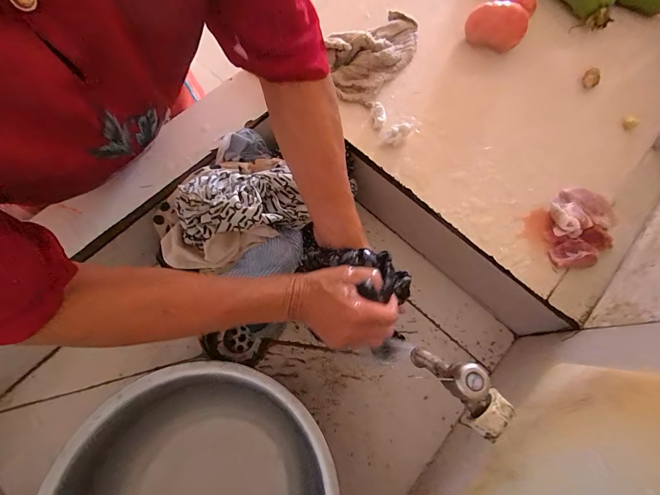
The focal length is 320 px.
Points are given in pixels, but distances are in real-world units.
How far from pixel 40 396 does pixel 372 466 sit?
52.1 cm

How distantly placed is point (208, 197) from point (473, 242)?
361mm

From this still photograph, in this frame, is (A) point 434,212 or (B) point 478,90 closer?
(A) point 434,212

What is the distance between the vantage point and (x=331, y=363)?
20.59 inches

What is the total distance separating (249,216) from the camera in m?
0.390

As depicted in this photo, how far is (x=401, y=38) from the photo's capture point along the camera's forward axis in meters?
0.568

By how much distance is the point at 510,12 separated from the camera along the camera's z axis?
554 millimetres

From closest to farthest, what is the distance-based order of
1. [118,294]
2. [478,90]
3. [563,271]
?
[118,294] → [563,271] → [478,90]

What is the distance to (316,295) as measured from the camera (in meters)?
0.338

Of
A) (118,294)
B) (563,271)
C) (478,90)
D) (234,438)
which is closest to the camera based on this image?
(118,294)

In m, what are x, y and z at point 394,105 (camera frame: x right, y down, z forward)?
(0.107, -0.236, 0.534)

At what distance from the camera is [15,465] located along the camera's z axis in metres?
0.455

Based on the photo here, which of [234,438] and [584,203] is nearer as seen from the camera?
[584,203]

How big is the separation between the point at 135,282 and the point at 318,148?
21.9cm

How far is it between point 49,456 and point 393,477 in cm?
50.1

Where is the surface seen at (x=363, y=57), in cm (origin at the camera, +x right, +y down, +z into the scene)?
(5.4, -31.3, 53.1)

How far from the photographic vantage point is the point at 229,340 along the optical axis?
1.823 ft

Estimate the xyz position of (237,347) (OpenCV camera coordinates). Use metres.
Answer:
(-0.159, 0.172, 0.555)

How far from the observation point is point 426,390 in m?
0.500

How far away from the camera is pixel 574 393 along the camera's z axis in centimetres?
24.7

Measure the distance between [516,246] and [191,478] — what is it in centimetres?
56.9

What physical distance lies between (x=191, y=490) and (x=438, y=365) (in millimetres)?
409

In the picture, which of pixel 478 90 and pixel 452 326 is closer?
pixel 452 326
